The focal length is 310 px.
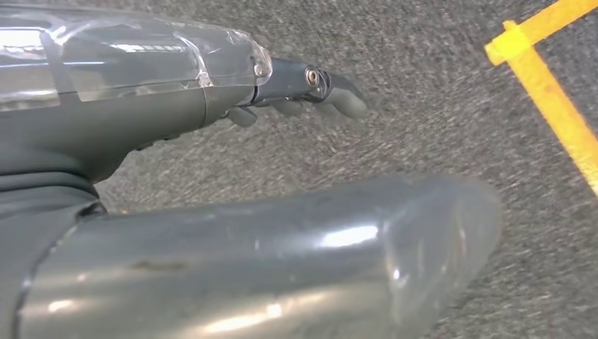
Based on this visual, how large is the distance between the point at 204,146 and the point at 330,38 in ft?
0.98

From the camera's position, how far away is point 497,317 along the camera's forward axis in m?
0.43

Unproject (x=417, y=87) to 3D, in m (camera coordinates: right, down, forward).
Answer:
(0.176, -0.125, 0.455)

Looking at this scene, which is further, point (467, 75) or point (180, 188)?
point (180, 188)

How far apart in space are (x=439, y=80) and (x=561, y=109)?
0.16 meters

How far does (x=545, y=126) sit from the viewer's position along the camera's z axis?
0.41 metres

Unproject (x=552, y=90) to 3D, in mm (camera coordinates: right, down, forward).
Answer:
(338, -109, 403)

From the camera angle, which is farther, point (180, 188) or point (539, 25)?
point (180, 188)

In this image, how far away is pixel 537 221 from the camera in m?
0.41

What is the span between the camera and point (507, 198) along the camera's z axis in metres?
0.42

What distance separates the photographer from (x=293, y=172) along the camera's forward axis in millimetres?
520

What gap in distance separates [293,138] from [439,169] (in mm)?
234

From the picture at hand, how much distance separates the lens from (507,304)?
422 millimetres

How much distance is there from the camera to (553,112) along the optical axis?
0.40 metres

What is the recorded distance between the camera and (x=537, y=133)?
0.41 m

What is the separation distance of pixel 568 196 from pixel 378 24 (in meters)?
0.36

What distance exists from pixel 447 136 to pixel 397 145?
71 mm

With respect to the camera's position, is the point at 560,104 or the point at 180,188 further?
the point at 180,188

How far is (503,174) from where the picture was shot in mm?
422

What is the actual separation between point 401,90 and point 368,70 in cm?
6.0

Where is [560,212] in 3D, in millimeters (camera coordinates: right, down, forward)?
(349, 55, 403)
